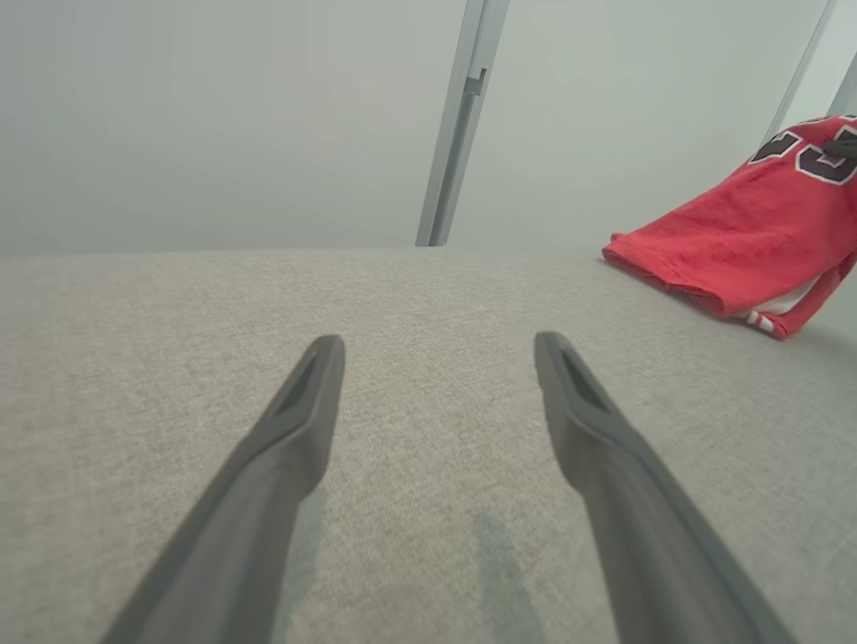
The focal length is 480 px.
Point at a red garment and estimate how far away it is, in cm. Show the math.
Location: (756, 244)
Endpoints: (736, 170), (819, 306)
Size in the image = sqrt((819 - 736)**2 + (306 - 170)**2) = 159 px
Real size ~ 11.5 cm
Depth = focal length * real size / size in the image = 480 * 11.5 / 159 = 34.7 cm
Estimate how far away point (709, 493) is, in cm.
15.7
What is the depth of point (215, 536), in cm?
5.7
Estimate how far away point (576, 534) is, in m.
0.13
